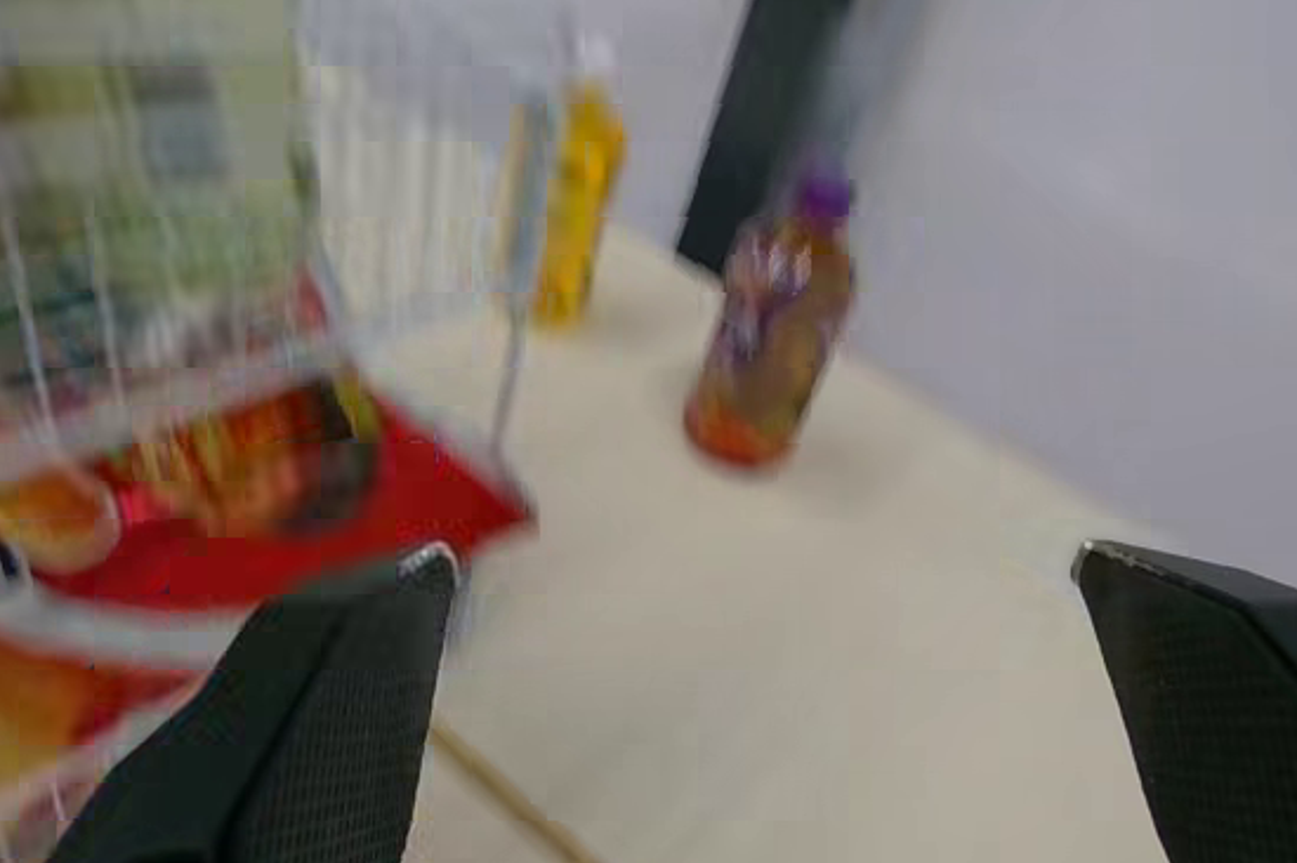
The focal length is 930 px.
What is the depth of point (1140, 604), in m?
0.09
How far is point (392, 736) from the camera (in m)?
0.08
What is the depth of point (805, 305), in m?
0.42
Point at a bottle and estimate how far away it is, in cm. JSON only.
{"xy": [788, 274], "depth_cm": 41.1}
